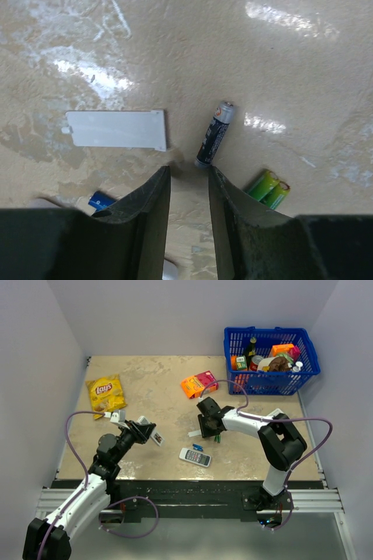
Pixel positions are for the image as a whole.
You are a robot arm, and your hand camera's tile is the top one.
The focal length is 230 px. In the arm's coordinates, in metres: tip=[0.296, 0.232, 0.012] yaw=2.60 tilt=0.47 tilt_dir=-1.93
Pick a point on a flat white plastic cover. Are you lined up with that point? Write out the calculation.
Flat white plastic cover: at (114, 129)
Going straight down, the gripper lands at: (189, 169)
Offset right in the picture ≈ -0.046 m
Offset up in the picture ≈ 0.027 m
Picture right, in the arm's axes = (cos(yaw), sin(yaw)) = (cos(2.60), sin(2.60)) = (-0.857, 0.516)
Picture up, in the arm's axes = (-sin(yaw), cos(yaw)) = (-0.516, -0.857)
Move = offset right × picture right + offset up × picture up = -0.046 × (-0.857, 0.516) + 0.027 × (-0.516, -0.857) = (0.025, -0.047) m
New position = tip + move = (0.296, 0.232) + (0.025, -0.047) = (0.321, 0.185) m
Length of the move = √(0.025² + (-0.047)²) = 0.053 m
Lined up (within 0.02 m)? 0.053 ≥ 0.02, so no
